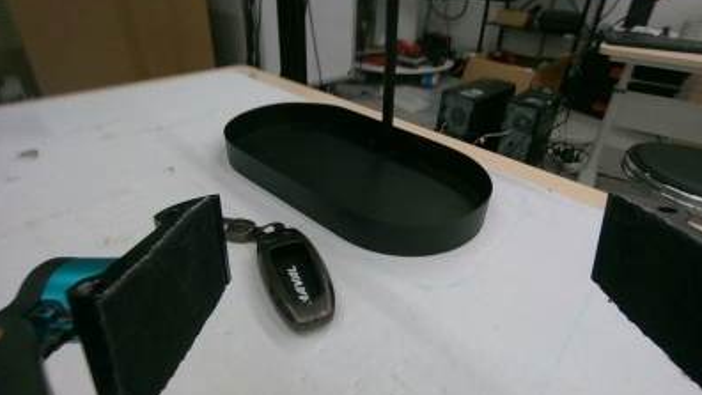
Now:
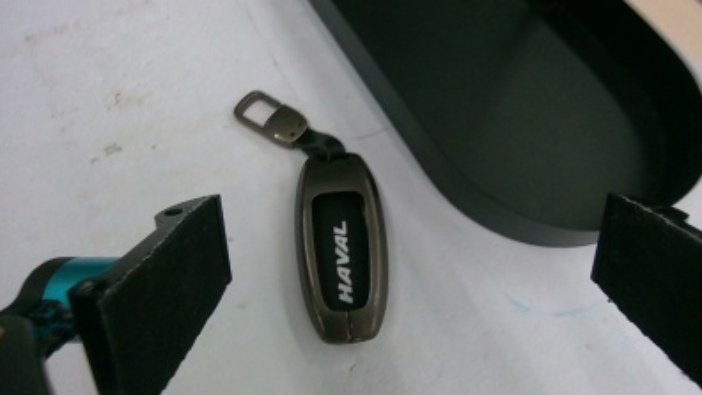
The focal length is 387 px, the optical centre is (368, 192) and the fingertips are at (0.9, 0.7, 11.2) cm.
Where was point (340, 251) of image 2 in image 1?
[295, 279]
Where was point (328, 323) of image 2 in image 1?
[297, 308]
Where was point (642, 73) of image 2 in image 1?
[452, 170]
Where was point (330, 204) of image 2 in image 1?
[281, 257]
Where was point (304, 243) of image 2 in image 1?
[269, 275]
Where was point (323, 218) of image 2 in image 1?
[279, 263]
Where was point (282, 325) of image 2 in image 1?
[262, 336]
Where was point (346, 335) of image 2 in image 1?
[311, 315]
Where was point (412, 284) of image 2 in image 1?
[350, 292]
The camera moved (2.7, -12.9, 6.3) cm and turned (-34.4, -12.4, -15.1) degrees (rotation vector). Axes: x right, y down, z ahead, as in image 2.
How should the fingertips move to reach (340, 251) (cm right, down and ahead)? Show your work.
Match in image 1: (295, 279)
Lens distortion: small
Without the rotation = (295, 279) rotated by (34.4, 12.4, 15.1) degrees = (391, 28)
Disparity in y = 28 - 251 = -223 px
Pixels from centre = 28 - 192 = -164 px
Depth = (focal length * move down - pixels from centre * move ahead) / disparity = (387 * (-12.9) - (-164) * 6.3) / (-223) = (-4992.3 - (-1033.2)) / (-223) = -3959.1 / (-223) = 17.8 cm
Right of the camera = (x - centre x) * depth / focal length = (340 - 368) * 17.8 / 387 = -1.3 cm
Down from the camera = (y - centre y) * depth / focal length = (251 - 192) * 17.8 / 387 = 2.7 cm
From the fingertips = (right, down, depth) - fingertips = (-1.3, 2.7, 17.8) - (0.9, 0.7, 11.2) = (-2.2, 2.0, 6.6) cm
Between the fingers? no
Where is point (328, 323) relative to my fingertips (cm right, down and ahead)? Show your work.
Match in image 1: (297, 308)
Lens distortion: small
Without the rotation = (297, 308) rotated by (34.4, 12.4, 15.1) degrees = (387, 59)
Disparity in y = 59 - 323 = -264 px
Pixels from centre = 59 - 192 = -133 px
Depth = (focal length * move down - pixels from centre * move ahead) / disparity = (387 * (-12.9) - (-133) * 6.3) / (-264) = (-4992.3 - (-837.9)) / (-264) = -4154.4 / (-264) = 15.7 cm
Right of the camera = (x - centre x) * depth / focal length = (328 - 368) * 15.7 / 387 = -1.6 cm
Down from the camera = (y - centre y) * depth / focal length = (323 - 192) * 15.7 / 387 = 5.3 cm
From the fingertips = (right, down, depth) - fingertips = (-1.6, 5.3, 15.7) - (0.9, 0.7, 11.2) = (-2.5, 4.6, 4.5) cm
Between the fingers? no
